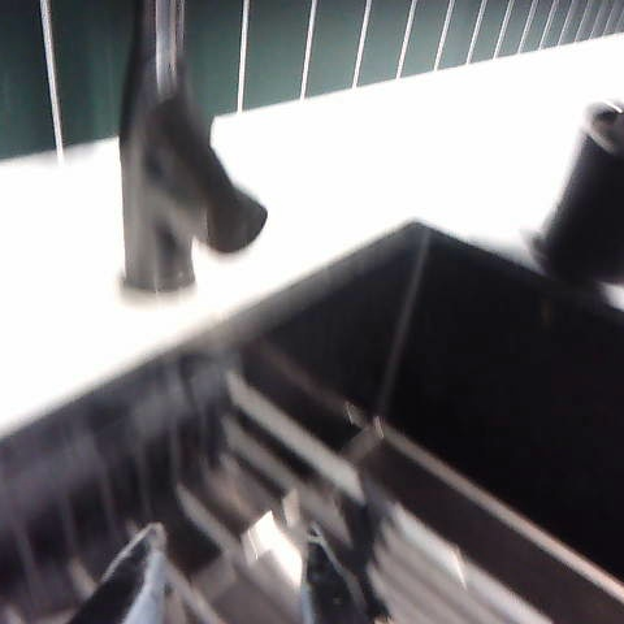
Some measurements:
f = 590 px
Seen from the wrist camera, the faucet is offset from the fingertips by 5 centimeters to the left.
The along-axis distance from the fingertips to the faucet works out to 21 centimeters.
